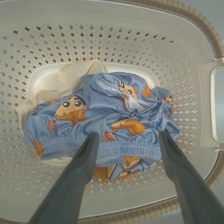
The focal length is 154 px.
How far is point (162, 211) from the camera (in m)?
0.145
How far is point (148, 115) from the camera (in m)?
0.185
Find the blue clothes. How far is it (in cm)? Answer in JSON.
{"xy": [114, 118], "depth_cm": 17.0}
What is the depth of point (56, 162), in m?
0.224
